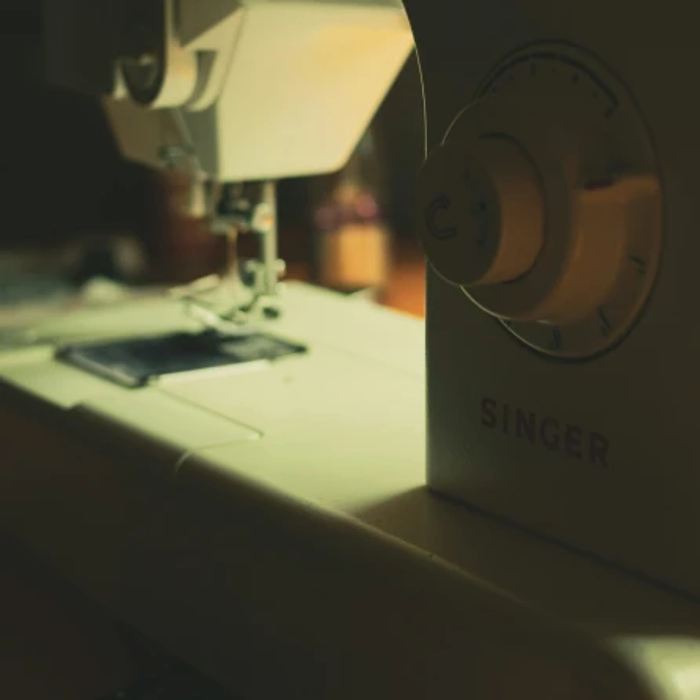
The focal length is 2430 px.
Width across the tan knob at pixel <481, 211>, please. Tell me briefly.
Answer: Best guess: 0.034 m.
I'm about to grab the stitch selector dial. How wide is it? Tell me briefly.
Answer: Looks like 0.075 m.
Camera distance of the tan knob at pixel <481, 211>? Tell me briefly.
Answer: Roughly 0.580 m.
